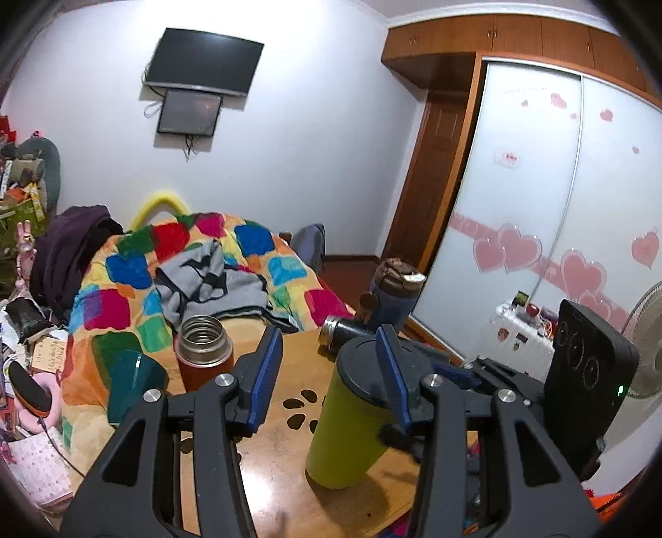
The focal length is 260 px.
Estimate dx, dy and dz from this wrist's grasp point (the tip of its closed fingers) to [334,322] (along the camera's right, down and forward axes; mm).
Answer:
(5, 51, 264)

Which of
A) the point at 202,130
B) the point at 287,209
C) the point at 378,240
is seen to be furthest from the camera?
the point at 378,240

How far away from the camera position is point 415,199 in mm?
2447

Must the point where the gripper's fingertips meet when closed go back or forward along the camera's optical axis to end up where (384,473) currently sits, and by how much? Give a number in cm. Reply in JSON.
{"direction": "forward", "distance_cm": 8.8}

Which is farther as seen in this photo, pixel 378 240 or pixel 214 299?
pixel 378 240

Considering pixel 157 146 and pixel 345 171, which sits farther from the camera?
pixel 345 171

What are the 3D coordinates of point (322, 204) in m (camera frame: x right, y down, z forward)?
(-0.074, -0.560, 2.218)

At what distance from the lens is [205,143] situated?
1440mm

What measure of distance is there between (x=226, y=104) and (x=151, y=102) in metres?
0.545

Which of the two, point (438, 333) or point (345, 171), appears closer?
point (438, 333)

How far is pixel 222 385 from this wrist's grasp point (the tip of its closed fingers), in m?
0.067

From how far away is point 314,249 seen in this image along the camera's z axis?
2026mm

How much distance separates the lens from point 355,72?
1.718 meters

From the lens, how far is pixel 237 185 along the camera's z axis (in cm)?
172.2

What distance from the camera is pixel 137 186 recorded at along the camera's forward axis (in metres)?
1.293

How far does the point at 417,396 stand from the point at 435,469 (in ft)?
0.098

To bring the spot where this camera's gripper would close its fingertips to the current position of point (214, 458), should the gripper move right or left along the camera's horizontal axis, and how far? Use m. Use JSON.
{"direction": "left", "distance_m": 0.029}

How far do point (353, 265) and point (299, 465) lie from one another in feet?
8.222

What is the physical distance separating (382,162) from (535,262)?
5.766 feet

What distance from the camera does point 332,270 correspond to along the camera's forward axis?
8.046 feet

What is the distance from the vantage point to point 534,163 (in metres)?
0.984

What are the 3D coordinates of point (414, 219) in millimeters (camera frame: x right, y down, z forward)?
(848, -486, 2472)

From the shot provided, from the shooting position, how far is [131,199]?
1.304m

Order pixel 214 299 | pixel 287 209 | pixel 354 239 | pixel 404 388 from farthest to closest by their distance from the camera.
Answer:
1. pixel 354 239
2. pixel 287 209
3. pixel 214 299
4. pixel 404 388

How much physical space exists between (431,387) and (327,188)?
221.7 centimetres

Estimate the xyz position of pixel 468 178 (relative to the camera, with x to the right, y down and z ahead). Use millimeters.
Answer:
(859, -552, 1352)

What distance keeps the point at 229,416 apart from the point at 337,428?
0.338 ft
